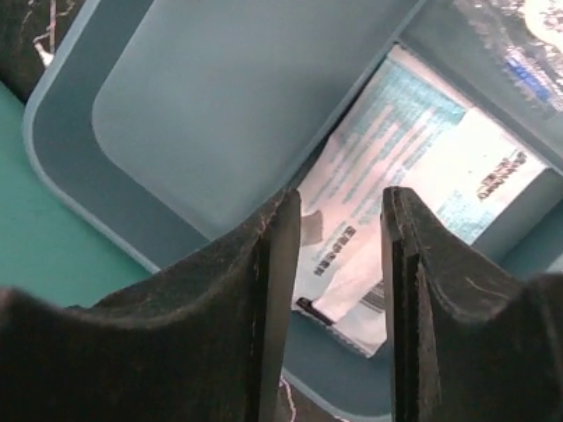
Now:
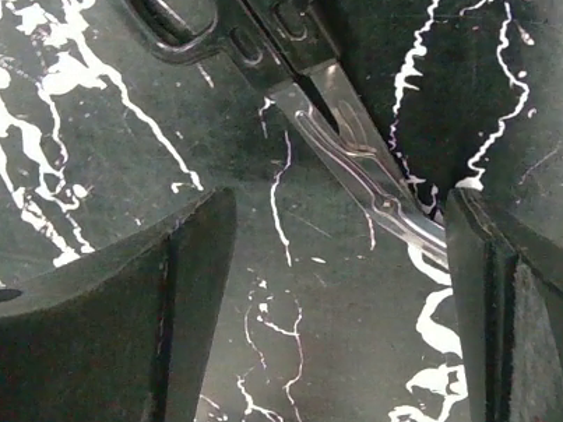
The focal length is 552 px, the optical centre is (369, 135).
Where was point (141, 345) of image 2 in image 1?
on the gripper
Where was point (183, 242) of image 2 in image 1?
on the gripper
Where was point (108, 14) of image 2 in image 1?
out of view
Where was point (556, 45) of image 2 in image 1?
out of view
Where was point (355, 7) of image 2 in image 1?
out of view
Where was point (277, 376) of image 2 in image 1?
out of view
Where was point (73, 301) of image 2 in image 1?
on the gripper
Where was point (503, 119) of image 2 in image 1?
out of view
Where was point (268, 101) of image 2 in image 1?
out of view
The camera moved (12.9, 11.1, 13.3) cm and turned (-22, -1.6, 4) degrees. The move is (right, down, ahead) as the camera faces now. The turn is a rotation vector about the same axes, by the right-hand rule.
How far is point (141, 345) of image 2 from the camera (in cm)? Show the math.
Match in image 1: it moves with the camera, so can't triangulate
Depth ≈ 8.3 cm
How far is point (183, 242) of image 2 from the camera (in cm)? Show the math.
Match in image 1: it moves with the camera, so can't triangulate
Depth ≈ 10.3 cm
